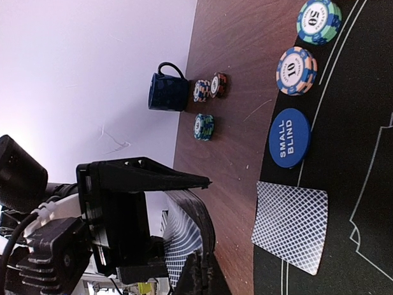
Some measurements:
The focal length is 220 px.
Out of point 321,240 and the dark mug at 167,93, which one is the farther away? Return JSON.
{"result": "dark mug at 167,93"}
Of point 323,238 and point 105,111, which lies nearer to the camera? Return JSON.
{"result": "point 323,238"}
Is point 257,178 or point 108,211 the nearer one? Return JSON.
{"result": "point 108,211"}
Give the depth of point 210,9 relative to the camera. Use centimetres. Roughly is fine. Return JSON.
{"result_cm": 40}
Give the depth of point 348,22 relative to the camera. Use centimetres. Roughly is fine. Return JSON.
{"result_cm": 10}
